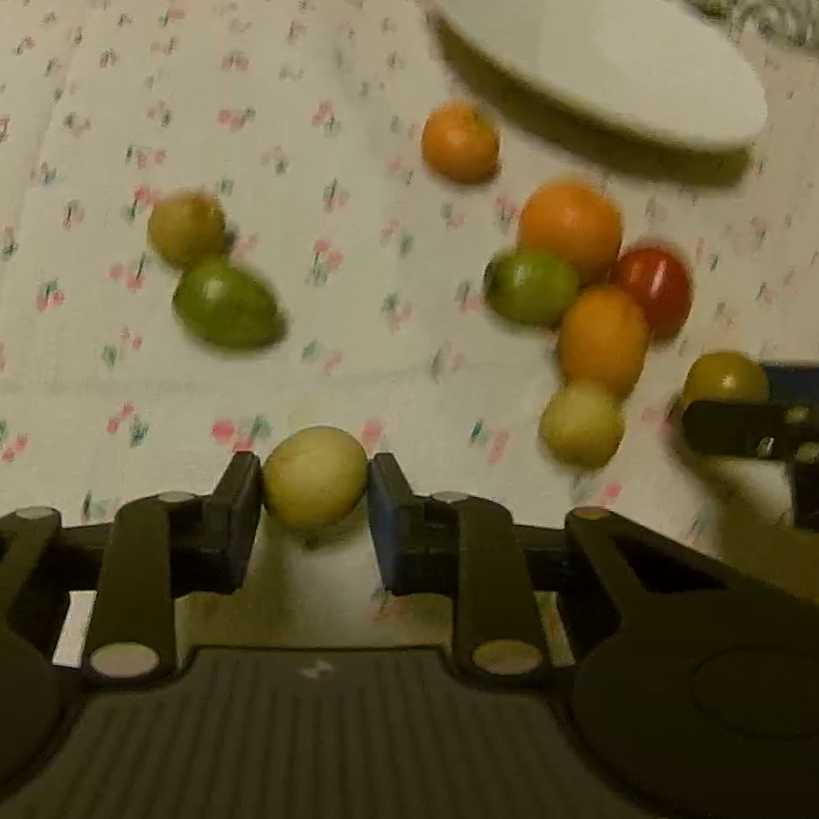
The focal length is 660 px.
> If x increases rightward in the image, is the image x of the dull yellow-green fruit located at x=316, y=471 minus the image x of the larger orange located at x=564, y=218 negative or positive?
negative
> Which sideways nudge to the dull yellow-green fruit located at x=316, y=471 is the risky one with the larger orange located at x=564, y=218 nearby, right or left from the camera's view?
right
